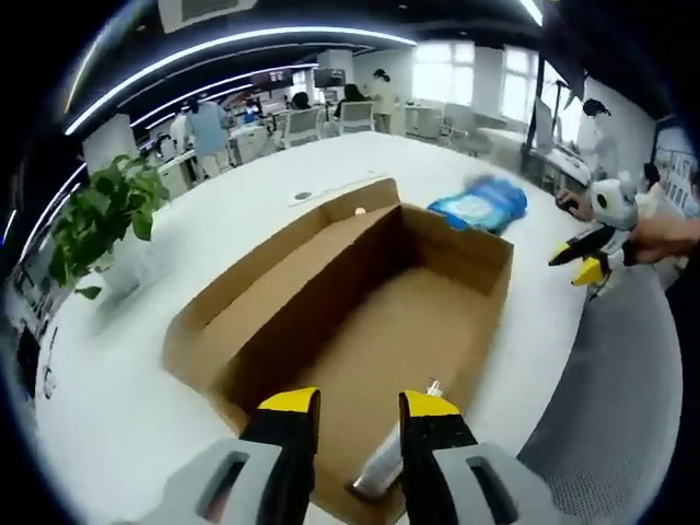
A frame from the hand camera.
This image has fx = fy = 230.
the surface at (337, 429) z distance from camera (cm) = 19
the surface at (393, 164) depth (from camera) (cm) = 64
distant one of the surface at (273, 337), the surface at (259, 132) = surface at (259, 132)
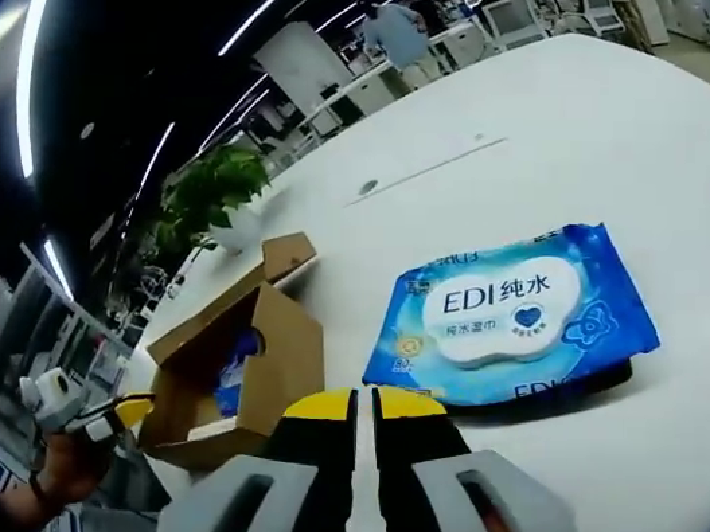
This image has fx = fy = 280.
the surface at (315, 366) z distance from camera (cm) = 26
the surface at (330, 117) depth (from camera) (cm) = 395
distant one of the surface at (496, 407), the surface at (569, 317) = surface at (496, 407)
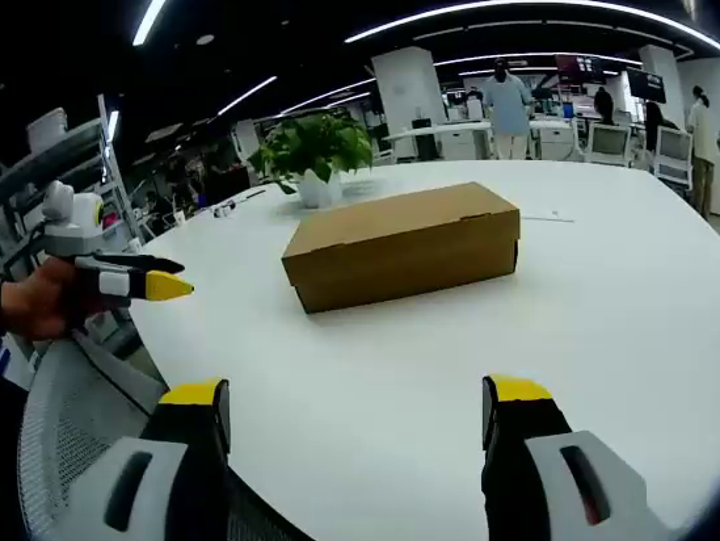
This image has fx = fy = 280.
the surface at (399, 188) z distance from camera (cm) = 83
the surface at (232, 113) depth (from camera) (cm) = 478
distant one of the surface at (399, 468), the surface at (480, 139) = surface at (480, 139)
